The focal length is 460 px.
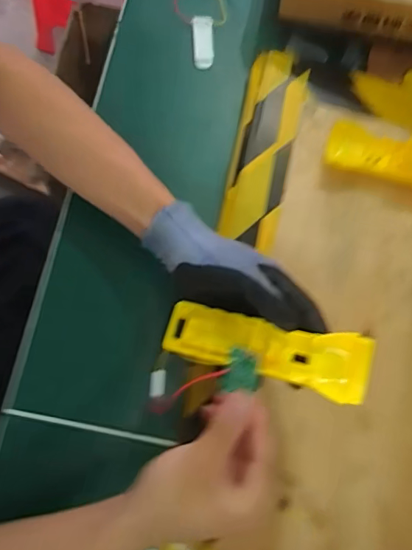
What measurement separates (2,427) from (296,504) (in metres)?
0.278

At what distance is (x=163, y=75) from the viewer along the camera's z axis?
19.99 inches

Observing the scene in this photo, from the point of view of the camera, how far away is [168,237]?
38.1cm

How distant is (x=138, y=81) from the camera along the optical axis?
0.501m

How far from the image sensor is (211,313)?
399 mm

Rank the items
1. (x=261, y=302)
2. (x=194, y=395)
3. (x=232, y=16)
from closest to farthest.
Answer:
(x=261, y=302) → (x=194, y=395) → (x=232, y=16)

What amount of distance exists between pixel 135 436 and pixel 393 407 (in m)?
0.255

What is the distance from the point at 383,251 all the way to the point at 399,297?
0.051m

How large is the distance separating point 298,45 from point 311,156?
0.138 meters

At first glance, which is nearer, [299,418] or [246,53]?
[299,418]

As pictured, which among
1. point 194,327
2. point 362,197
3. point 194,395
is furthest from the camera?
point 362,197

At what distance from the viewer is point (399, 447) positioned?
45.0cm

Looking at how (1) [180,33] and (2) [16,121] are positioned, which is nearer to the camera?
(2) [16,121]

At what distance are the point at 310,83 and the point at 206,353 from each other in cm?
32.7

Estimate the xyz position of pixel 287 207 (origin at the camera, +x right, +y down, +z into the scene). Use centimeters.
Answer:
(8.6, -7.1, 48.3)

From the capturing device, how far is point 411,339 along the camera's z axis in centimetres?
47.8

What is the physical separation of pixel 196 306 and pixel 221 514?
16.6 centimetres

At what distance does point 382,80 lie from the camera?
52.3 centimetres

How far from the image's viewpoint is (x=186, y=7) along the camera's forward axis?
20.50 inches

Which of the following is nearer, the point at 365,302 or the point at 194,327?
the point at 194,327

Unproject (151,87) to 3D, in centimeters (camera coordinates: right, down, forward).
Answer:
(-5.9, -20.5, 50.3)

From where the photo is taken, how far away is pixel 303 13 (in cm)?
49.6

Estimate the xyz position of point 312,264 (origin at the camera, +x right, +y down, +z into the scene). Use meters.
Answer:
(0.109, -0.011, 0.474)
